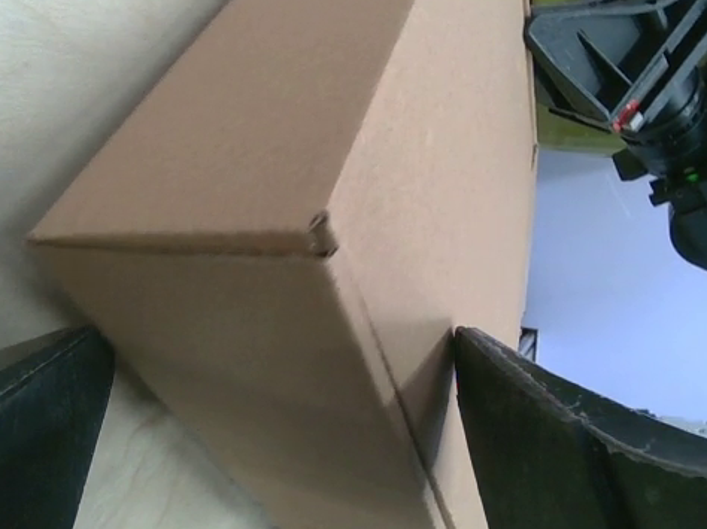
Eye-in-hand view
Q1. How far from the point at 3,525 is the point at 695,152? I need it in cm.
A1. About 44.7 centimetres.

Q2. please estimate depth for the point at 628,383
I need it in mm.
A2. About 789 millimetres.

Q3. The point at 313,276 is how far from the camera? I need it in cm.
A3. About 8.4 centimetres.

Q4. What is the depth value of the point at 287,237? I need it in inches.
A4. About 3.2 inches.

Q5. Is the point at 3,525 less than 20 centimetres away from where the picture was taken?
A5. Yes.

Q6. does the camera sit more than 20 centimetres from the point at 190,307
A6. No.

